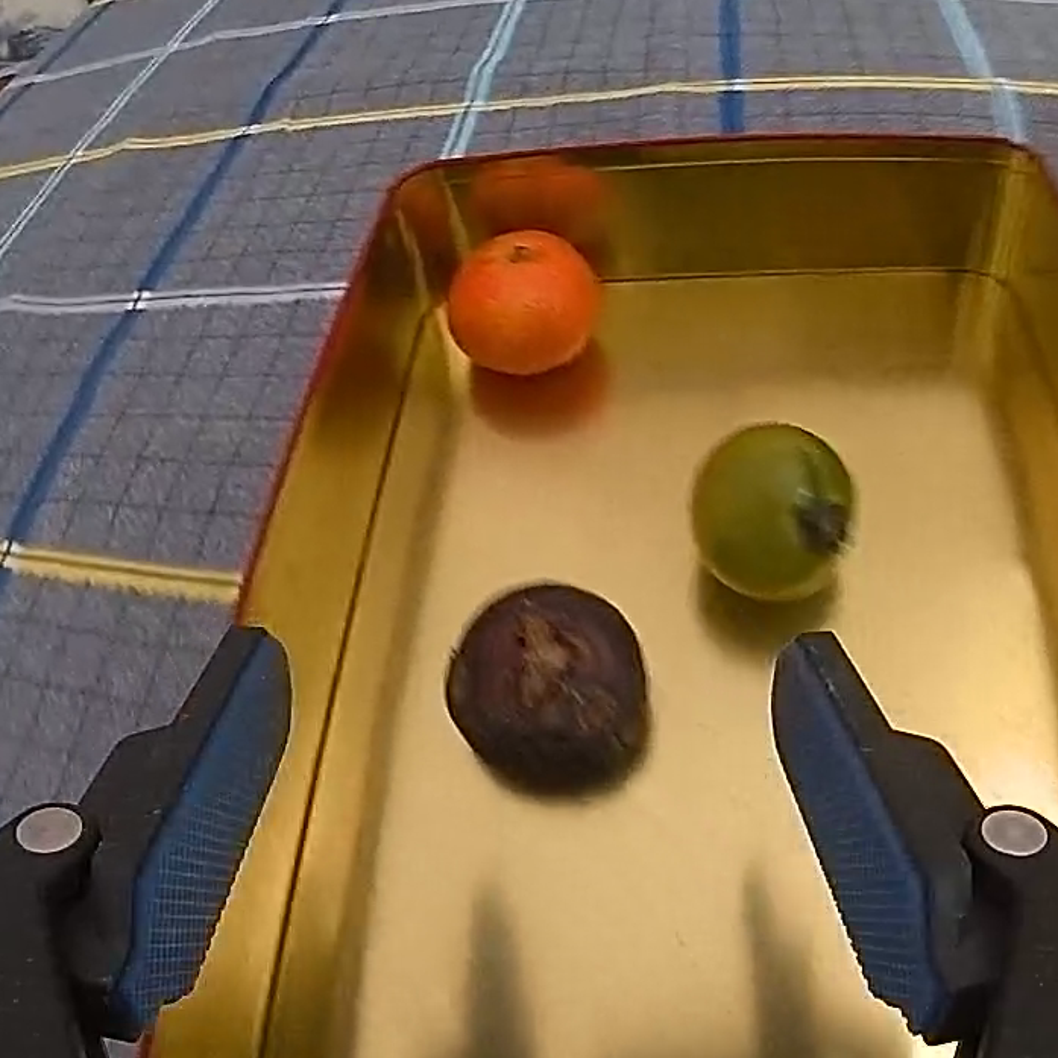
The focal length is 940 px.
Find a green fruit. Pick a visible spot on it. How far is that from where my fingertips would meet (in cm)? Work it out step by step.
Where the fingertips would meet: pixel (523, 641), depth ≈ 13.1 cm
Green fruit: pixel (773, 512), depth ≈ 17.8 cm
Forward = object depth − fingertip depth = 17.8 − 13.1 = 4.7 cm
Right of the fingertips ≈ 4.9 cm
Down from the fingertips ≈ -1.2 cm
Distance = √(forward² + right² + down²) = √(4.7² + 4.9² + (-1.2)²) = 6.9 cm
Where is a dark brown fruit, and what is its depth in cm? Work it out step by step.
Position in the image: (547, 685)
Edges: (445, 689), (648, 689)
Size in the image = 648 − 445 = 203 px
True size ≈ 3.9 cm
Depth = focal length × true size / size in the image = 940 × 3.9 / 203 = 18.1 cm
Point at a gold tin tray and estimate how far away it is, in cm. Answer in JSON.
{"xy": [1052, 343], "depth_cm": 21.1}
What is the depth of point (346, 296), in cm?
21.4
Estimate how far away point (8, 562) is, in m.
0.24
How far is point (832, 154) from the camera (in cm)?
22.9
